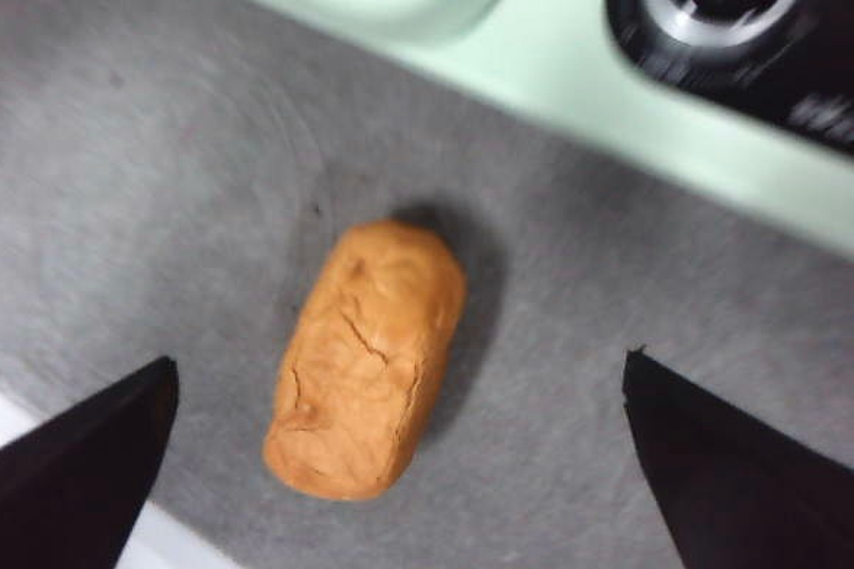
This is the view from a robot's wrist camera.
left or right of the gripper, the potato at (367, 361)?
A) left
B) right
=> A
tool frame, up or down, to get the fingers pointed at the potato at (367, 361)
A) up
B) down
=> B
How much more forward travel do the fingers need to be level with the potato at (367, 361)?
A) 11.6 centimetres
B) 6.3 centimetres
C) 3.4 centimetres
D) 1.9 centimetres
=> B
